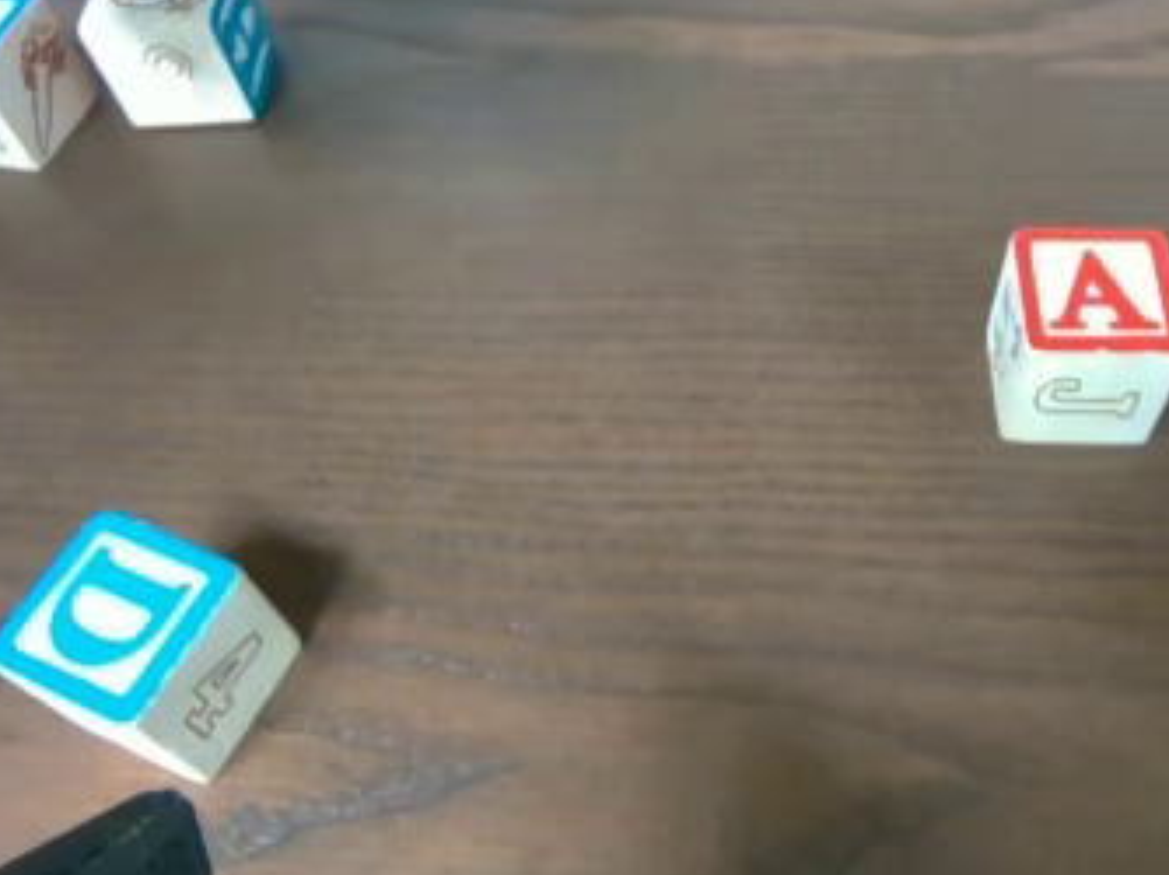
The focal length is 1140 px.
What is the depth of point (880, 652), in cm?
20.3
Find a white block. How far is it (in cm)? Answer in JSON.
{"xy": [173, 26], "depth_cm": 25.2}
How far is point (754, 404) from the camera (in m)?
0.231
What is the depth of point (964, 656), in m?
0.202
